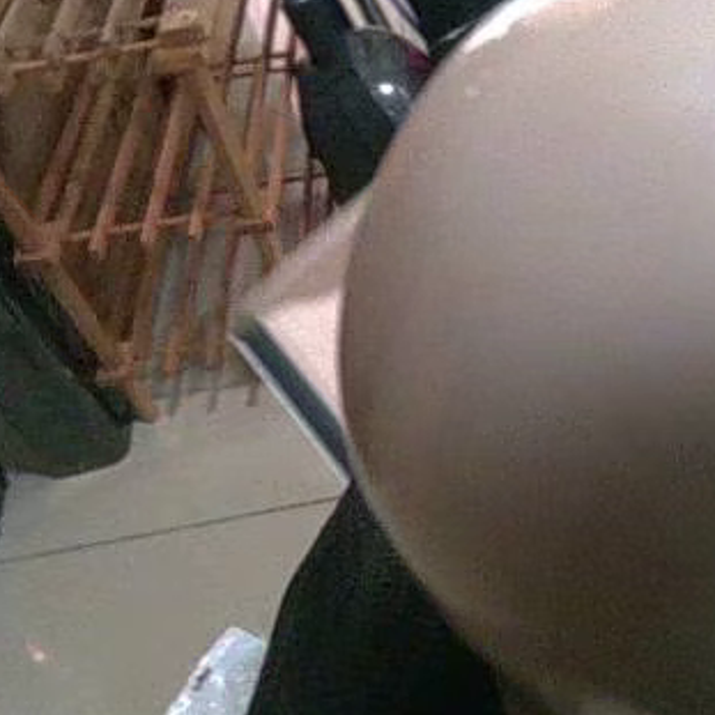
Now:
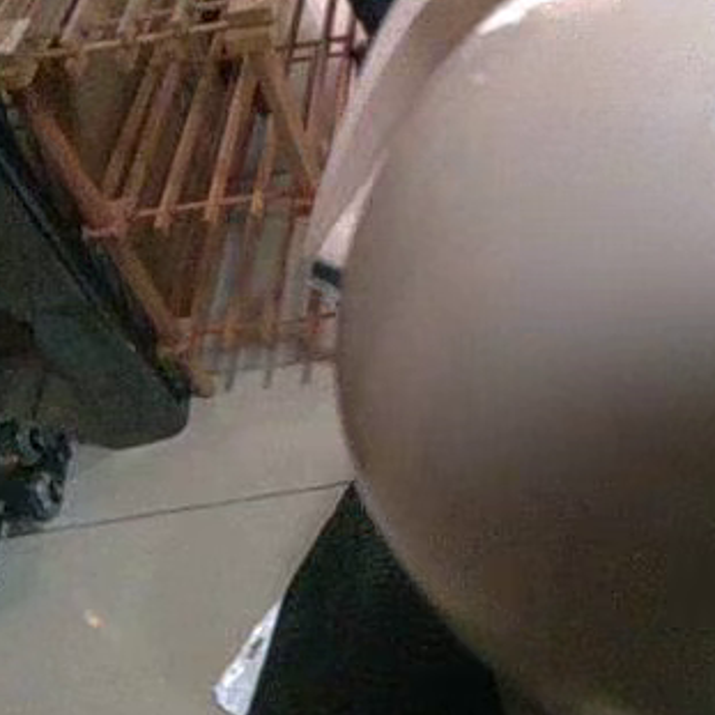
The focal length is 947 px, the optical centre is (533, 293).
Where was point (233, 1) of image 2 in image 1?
[165, 19]
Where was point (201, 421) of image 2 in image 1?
[144, 447]
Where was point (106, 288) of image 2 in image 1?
[41, 314]
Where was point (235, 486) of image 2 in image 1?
[180, 512]
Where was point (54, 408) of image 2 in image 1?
out of view
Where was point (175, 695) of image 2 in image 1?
out of view
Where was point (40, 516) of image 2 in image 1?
out of view
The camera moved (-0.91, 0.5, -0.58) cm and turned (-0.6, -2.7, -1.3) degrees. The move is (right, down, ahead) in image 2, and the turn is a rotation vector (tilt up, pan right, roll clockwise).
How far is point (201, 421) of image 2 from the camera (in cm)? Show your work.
Same point in image 1: (144, 447)
Lens distortion: small
Without the rotation = (144, 447) rotated by (0.6, 2.7, 1.3) degrees = (193, 426)
Disparity in x = 193 - 201 = -8 px, too small to triangulate
Estimated depth: about 104.6 cm
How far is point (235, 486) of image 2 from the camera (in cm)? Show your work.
Same point in image 1: (180, 512)
Lens distortion: small
Without the rotation = (180, 512) rotated by (0.6, 2.7, 1.3) degrees = (226, 491)
Disparity in x = 226 - 235 = -9 px, too small to triangulate
Estimated depth: about 98.3 cm
